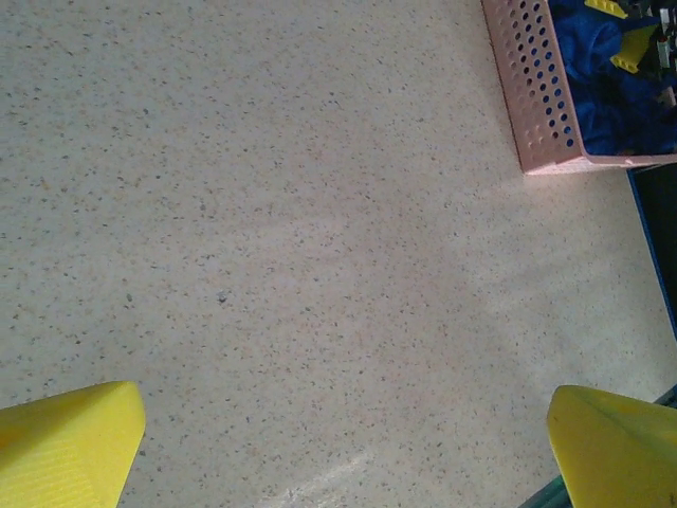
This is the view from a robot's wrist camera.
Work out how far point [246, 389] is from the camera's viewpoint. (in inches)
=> 12.3 inches
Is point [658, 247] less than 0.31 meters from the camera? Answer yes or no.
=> no
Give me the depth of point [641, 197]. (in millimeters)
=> 647 millimeters
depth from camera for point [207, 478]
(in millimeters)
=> 290 millimeters
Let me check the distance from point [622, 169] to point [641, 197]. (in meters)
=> 0.063 meters
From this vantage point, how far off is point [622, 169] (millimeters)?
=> 626 millimeters
